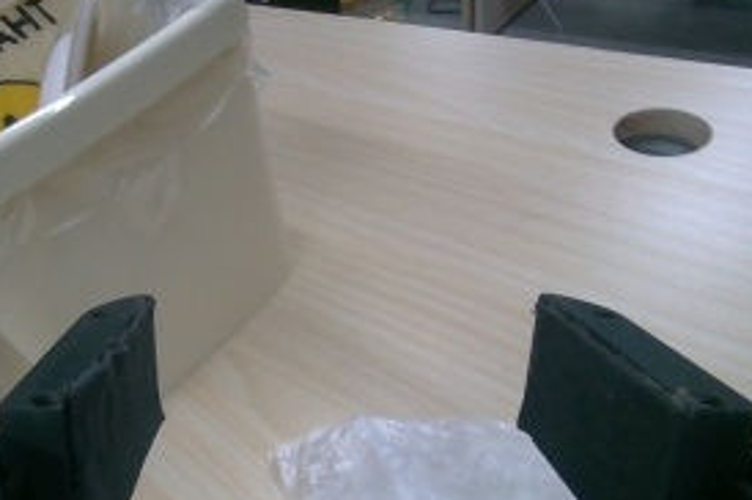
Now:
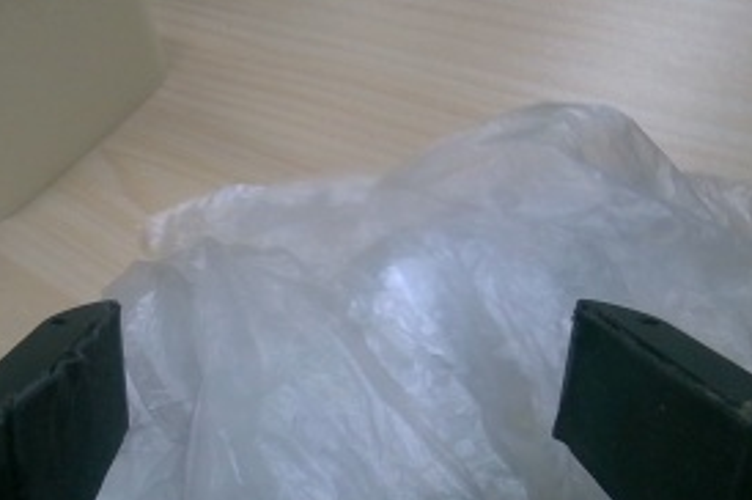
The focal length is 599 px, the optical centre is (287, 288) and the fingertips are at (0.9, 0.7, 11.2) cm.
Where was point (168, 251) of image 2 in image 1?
[302, 489]
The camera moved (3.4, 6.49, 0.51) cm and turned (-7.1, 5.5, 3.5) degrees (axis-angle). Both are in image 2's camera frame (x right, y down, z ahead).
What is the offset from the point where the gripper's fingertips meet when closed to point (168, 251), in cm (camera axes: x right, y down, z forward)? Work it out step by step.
Match in image 1: (302, 489)
Lens distortion: small
Without the rotation = (302, 489) rotated by (7.1, -5.5, -3.5) degrees = (254, 410)
Parallax in y = 410 - 251 = 159 px
Pixels from centre = 410 - 288 = 122 px
Depth = (focal length · move down - pixels from centre · move ahead) / parallax = (599 · 6.49 - 122 · 0.51) / 159 = (3887.51 - 62.22) / 159 = 3825.29 / 159 = 24.1 cm
Right of the camera = (x - centre x) · depth / focal length = (168 - 287) · 24.1 / 599 = -4.8 cm
Down from the camera = (y - centre y) · depth / focal length = (251 - 288) · 24.1 / 599 = -1.5 cm
Offset = (right, down, depth) - fingertips = (-4.8, -1.5, 24.1) - (0.9, 0.7, 11.2) = (-5.7, -2.2, 12.9) cm
Would closing now pinch that exact spot? no
